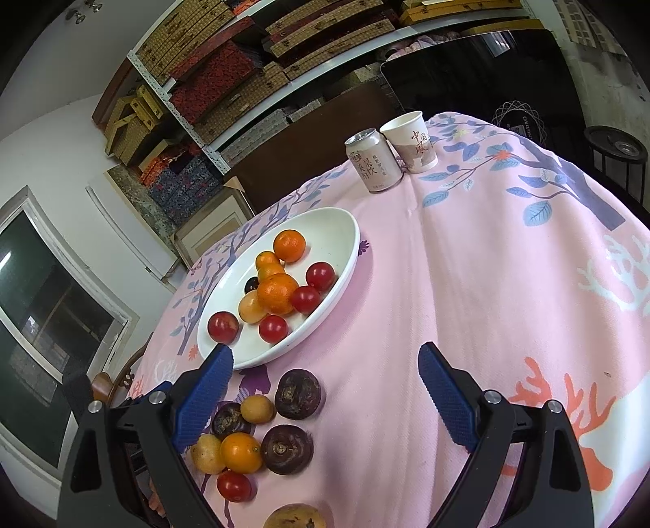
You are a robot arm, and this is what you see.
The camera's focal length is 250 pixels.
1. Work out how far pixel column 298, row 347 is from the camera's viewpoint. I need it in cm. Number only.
23.8
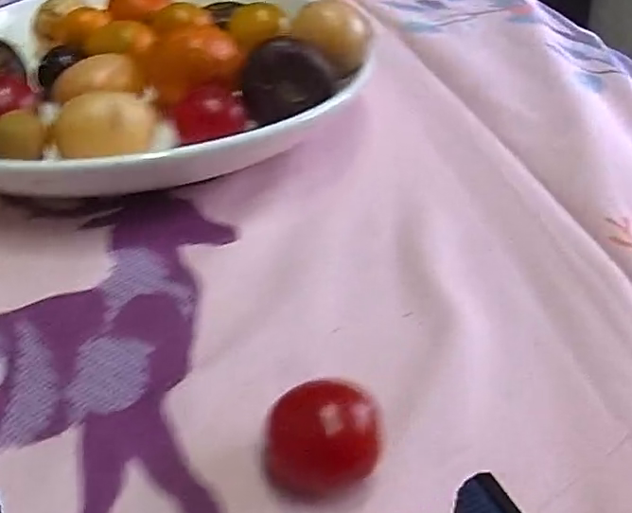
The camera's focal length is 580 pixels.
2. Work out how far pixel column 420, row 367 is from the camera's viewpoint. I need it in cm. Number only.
18.3
